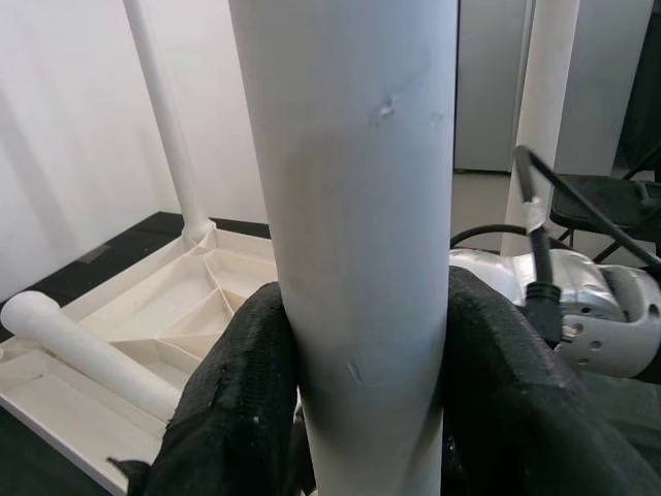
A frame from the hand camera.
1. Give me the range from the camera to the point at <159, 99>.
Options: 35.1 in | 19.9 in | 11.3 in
19.9 in
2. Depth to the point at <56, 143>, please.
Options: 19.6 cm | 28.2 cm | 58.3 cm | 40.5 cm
58.3 cm
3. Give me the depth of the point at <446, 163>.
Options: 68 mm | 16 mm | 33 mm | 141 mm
68 mm
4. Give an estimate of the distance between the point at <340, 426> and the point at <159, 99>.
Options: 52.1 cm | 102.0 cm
52.1 cm
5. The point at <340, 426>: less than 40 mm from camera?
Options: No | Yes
No
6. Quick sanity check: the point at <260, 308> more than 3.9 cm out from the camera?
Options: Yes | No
Yes
